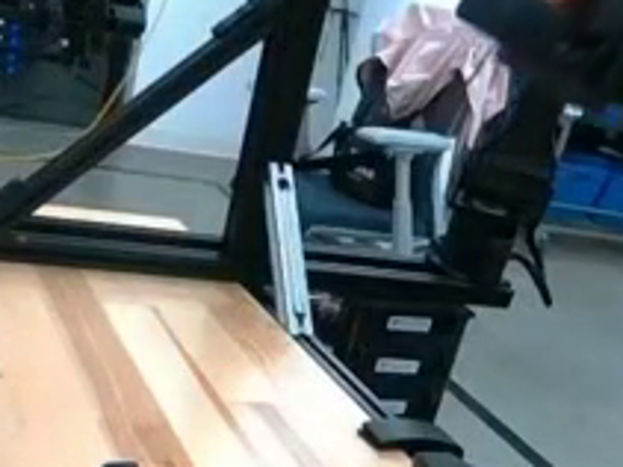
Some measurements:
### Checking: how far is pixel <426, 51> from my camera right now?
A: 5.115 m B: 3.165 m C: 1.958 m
B

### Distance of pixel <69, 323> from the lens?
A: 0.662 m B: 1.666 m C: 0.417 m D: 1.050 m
A

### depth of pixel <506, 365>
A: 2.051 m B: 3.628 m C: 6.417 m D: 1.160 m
B

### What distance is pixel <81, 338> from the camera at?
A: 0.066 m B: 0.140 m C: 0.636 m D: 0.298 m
C

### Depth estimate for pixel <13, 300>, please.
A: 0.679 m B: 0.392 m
A

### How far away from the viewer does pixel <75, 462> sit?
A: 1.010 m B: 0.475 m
B

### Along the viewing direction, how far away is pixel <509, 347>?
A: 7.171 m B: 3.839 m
B

